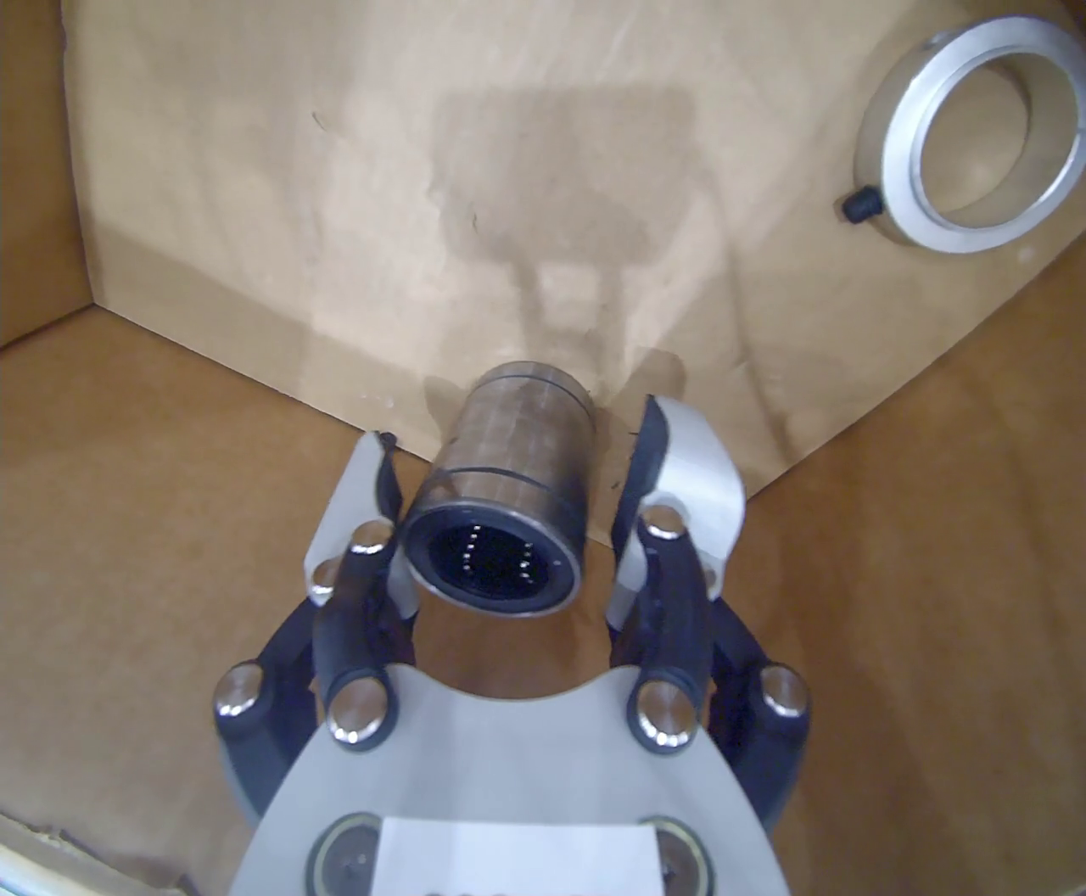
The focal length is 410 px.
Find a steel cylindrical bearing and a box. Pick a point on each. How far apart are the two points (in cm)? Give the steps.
Steel cylindrical bearing: pixel (507, 492), depth ≈ 9.7 cm
Box: pixel (256, 170), depth ≈ 11.8 cm
Difference across the image ≈ 12.2 cm
Depth difference = 11.8 - 9.7 = 2.1 cm
Total distance = sqrt(difference across the image^2 + depth difference^2) = sqrt(12.2^2 + 2.1^2) = 12.4 cm
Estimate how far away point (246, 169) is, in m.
0.118
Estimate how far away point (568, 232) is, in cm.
11.5
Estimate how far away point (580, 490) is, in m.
0.111
